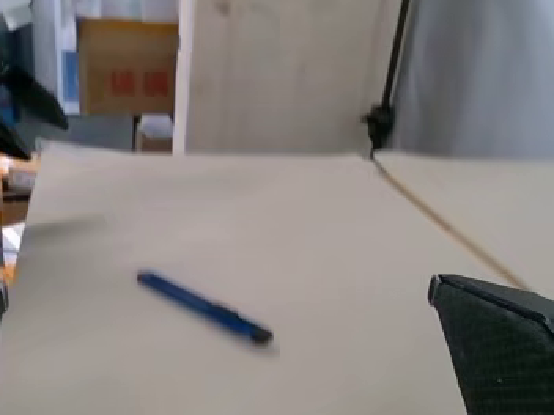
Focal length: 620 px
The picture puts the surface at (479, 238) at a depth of 0.62 meters.
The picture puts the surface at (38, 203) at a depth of 0.58 meters.
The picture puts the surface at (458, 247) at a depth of 0.58 meters.
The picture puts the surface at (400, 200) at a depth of 0.68 meters.
